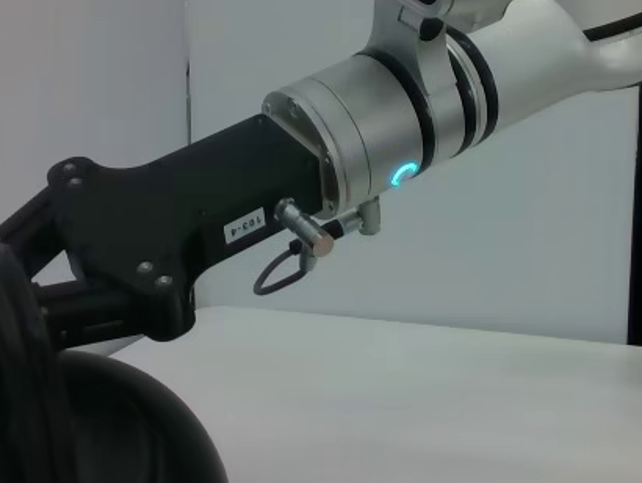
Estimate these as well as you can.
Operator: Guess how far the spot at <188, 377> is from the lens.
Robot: Around 28.8 inches.
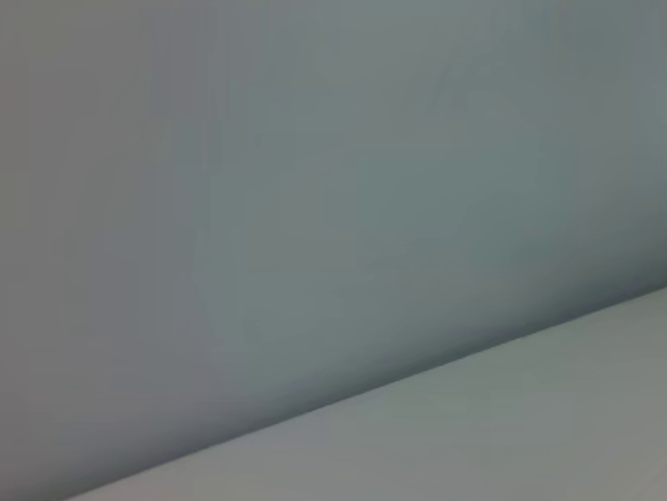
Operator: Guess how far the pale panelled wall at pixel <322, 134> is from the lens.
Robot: Around 18.1 inches.
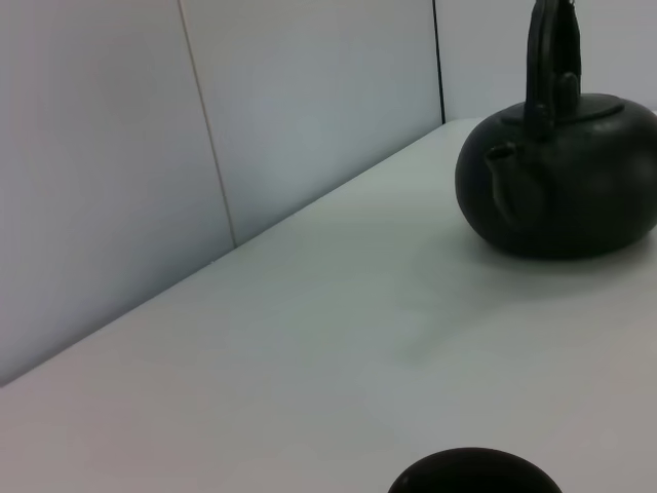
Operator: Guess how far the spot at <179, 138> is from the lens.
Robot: Around 18.8 inches.
